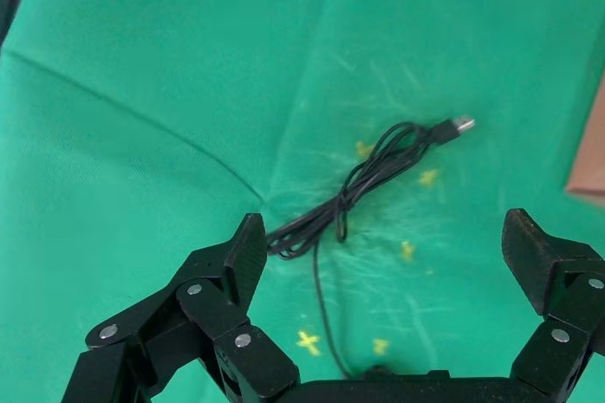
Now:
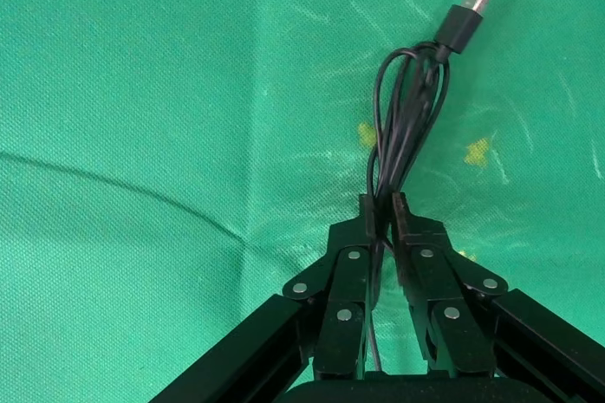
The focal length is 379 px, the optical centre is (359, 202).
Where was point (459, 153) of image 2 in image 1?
[416, 175]
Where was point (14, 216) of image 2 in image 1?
[111, 146]
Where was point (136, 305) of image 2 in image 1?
[177, 228]
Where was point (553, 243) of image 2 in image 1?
[464, 249]
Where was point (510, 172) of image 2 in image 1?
[446, 195]
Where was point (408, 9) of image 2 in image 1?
[405, 76]
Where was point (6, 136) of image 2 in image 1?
[122, 91]
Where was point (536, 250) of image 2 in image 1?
[452, 250]
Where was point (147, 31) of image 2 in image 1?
[236, 47]
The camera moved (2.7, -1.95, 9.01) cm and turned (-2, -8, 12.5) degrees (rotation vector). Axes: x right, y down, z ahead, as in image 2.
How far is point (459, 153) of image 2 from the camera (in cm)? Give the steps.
In image 1: (416, 175)
Lens distortion: small
With the camera's turn undone = (416, 175) rotated by (2, 8, -12.5) degrees = (463, 143)
Shift in y = 143 - 153 = -10 px
Pixels from centre = 143 - 202 = -59 px
Depth = (focal length * move down - pixels from centre * move ahead) / shift = (379 * (-1.95) - (-59) * 9.01) / (-10) = (-739.05 - (-531.59)) / (-10) = -207.46 / (-10) = 20.7 cm
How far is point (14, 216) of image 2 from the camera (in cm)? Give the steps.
In image 1: (111, 146)
Lens distortion: small
With the camera's turn undone = (111, 146) rotated by (2, 8, -12.5) degrees = (173, 183)
Shift in x = 173 - 14 = 159 px
Pixels from centre = 173 - 359 = -186 px
Depth = (focal length * move right - pixels from centre * move ahead) / shift = (379 * 2.7 - (-186) * 9.01) / 159 = (1023.3 - (-1675.86)) / 159 = 2699.16 / 159 = 17.0 cm
